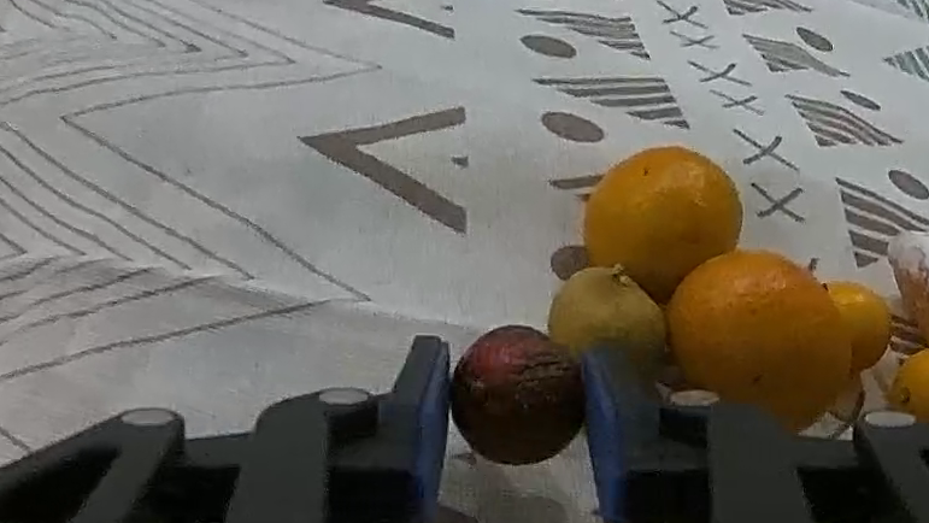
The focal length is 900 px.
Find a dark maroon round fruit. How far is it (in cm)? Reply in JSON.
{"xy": [515, 387], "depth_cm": 13.5}
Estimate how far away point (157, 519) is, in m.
0.08
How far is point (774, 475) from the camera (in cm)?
8.4
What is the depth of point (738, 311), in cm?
17.7
